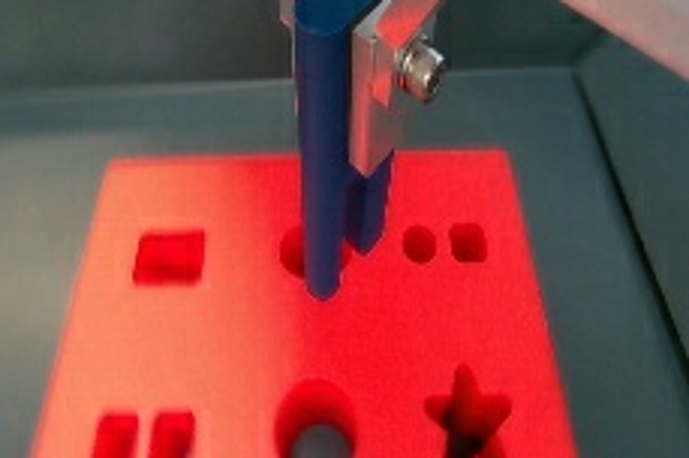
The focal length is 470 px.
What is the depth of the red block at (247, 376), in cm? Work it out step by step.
True span ≈ 22.8 cm
Edge pixels: (55, 376), (558, 376)
Span in pixels = 558 - 55 = 503 px
Distance from the camera = focal length · true span / span in pixels = 470 · 22.8 / 503 = 21.3 cm
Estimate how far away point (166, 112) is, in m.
0.354
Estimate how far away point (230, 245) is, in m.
0.242
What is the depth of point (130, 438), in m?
0.214
